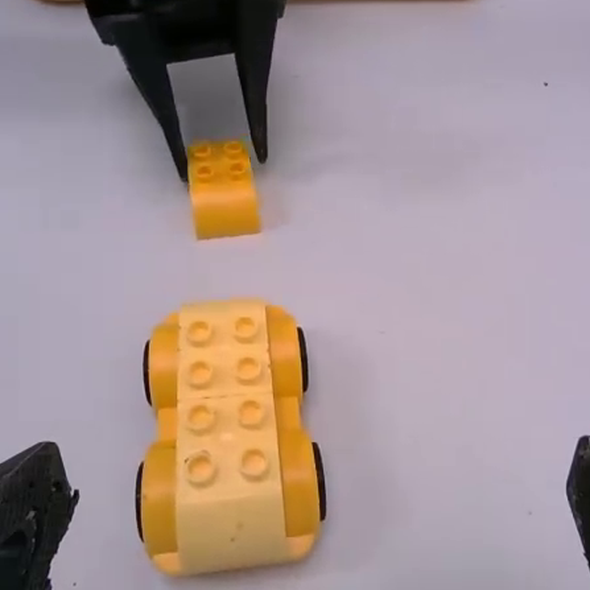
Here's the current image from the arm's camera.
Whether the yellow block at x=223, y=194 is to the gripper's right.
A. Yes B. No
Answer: B.
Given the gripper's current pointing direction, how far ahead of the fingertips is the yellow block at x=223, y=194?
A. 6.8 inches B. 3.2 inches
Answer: A.
